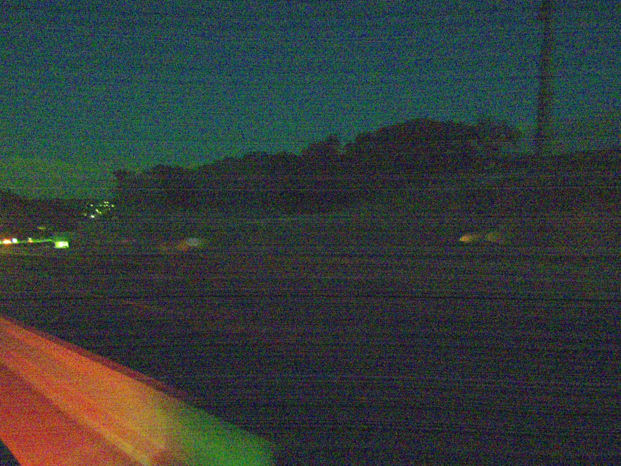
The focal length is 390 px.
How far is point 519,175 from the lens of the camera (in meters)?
77.3

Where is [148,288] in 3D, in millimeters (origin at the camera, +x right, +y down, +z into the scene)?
(-4986, 1666, 11695)

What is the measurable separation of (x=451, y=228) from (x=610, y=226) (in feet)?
72.5

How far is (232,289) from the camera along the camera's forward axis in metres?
11.4

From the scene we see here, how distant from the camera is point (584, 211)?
6240 cm

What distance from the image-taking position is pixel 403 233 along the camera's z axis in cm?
7658

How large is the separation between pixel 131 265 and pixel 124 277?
7.43 ft

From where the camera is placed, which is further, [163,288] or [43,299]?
[163,288]

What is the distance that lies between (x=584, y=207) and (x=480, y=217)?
14.7 metres

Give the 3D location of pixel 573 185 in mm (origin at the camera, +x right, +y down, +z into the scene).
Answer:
(43618, -7585, 67742)

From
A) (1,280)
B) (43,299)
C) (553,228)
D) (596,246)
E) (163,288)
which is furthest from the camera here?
(553,228)

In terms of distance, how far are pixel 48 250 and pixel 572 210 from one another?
6986cm

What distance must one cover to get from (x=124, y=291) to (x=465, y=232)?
67.1m

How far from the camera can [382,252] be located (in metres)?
71.0

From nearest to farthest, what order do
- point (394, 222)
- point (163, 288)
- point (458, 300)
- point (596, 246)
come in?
point (458, 300), point (163, 288), point (596, 246), point (394, 222)

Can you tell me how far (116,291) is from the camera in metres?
11.0

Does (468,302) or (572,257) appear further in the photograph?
(572,257)

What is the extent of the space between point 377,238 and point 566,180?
33.0 meters

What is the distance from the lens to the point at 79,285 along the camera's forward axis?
1236 cm

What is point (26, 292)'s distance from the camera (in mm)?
10726

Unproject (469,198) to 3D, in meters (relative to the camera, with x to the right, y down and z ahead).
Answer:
(30.74, -6.49, 77.63)

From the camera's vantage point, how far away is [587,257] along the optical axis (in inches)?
2075

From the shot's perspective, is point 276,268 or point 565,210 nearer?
point 276,268
